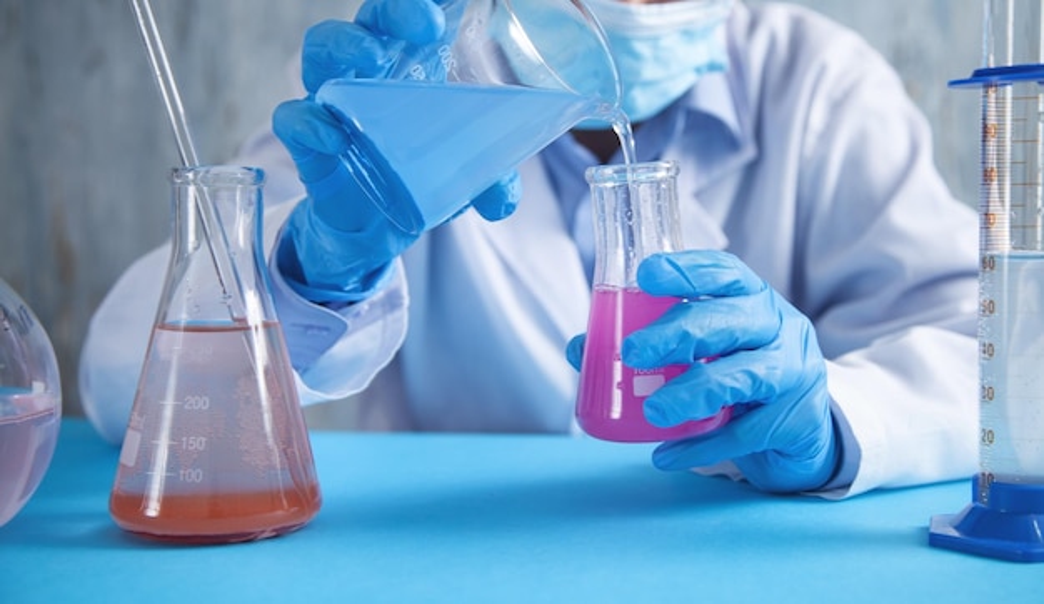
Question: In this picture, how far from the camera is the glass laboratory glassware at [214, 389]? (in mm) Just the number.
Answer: 634

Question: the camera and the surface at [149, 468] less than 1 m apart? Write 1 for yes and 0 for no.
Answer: 1

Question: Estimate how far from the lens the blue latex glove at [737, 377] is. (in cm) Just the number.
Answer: 66.7

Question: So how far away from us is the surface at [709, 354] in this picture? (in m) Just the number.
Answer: 0.671

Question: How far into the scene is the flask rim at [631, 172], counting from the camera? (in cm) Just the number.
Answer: 66.3

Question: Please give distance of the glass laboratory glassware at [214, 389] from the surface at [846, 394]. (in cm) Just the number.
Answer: 29.5

